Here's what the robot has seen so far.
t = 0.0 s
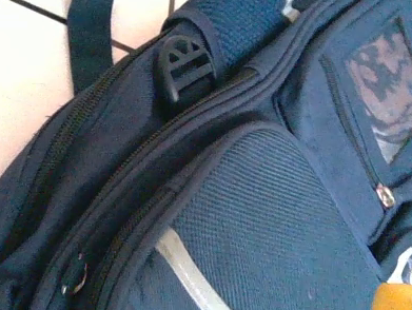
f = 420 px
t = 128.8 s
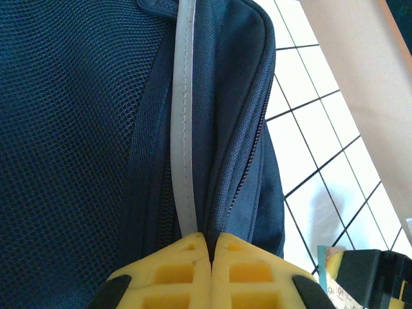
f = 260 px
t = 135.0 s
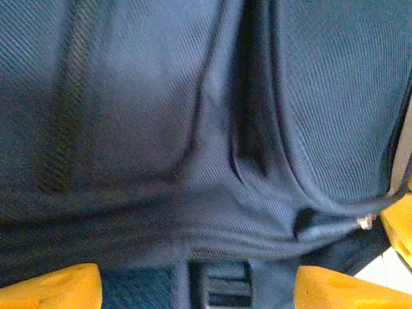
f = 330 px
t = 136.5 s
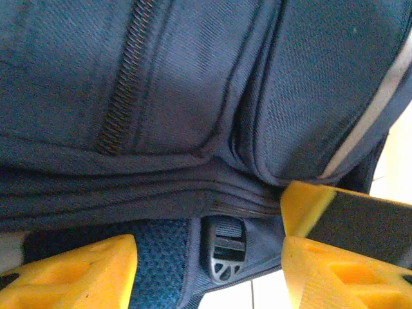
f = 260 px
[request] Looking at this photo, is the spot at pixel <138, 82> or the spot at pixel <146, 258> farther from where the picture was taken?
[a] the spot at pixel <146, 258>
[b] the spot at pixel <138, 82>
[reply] a
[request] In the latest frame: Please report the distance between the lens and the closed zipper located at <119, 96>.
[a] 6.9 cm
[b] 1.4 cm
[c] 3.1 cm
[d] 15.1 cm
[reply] a
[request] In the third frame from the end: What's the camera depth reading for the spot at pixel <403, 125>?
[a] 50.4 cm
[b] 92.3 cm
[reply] a
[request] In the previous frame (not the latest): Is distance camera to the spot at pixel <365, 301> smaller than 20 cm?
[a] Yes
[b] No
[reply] a
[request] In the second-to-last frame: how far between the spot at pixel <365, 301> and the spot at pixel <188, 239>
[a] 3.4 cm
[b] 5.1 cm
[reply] b
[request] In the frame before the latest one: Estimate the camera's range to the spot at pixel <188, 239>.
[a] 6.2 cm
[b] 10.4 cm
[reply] b
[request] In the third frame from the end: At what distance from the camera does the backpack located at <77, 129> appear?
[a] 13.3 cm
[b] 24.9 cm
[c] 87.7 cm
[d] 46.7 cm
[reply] a
